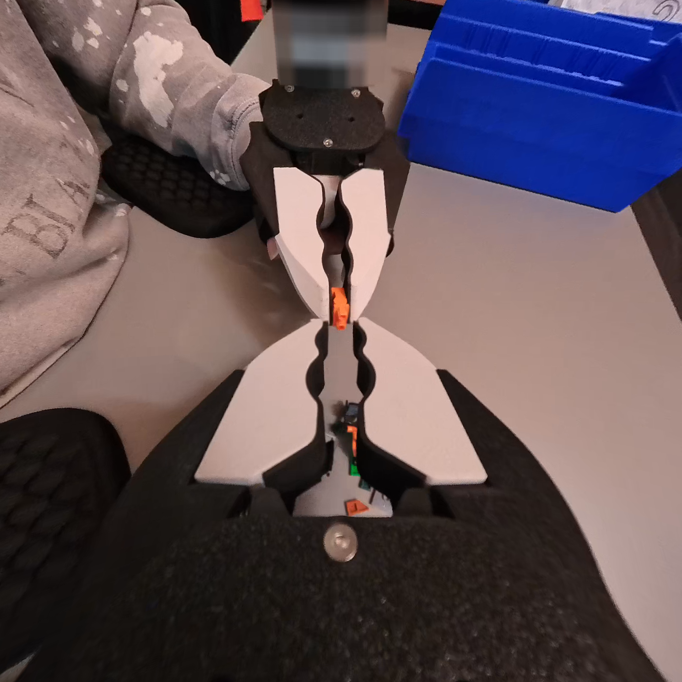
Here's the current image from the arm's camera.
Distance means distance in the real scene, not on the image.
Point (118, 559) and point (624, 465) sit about 31 centimetres from each other.
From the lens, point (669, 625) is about 17 centimetres away.
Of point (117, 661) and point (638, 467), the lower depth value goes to point (117, 661).
